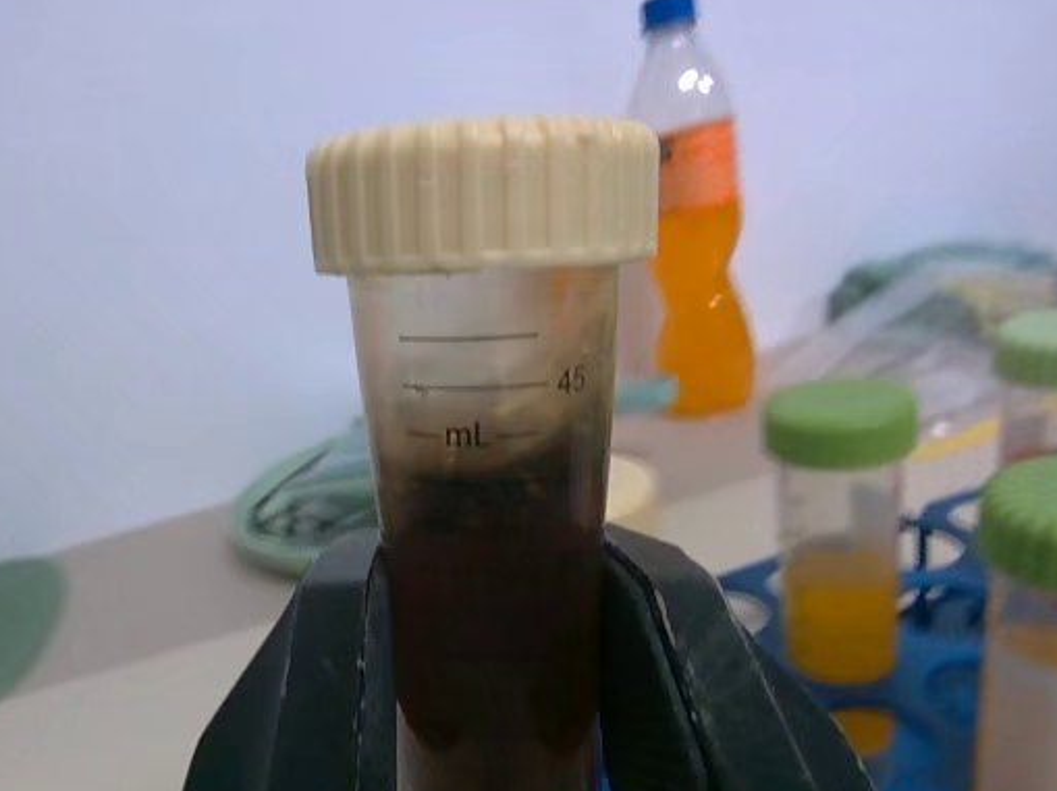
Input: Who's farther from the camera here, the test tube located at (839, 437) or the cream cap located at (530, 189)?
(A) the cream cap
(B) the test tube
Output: B
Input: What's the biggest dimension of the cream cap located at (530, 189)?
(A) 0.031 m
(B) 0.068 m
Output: A
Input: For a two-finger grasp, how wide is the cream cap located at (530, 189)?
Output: 0.012 m
